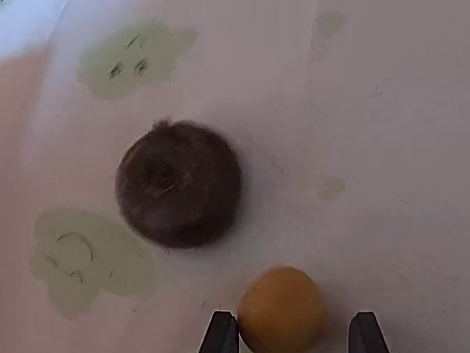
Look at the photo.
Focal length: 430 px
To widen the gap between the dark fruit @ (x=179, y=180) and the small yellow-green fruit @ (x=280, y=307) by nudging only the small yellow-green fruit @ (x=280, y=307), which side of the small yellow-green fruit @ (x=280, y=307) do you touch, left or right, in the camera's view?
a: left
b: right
a
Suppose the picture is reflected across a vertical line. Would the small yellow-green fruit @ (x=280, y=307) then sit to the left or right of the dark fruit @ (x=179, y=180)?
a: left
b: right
a
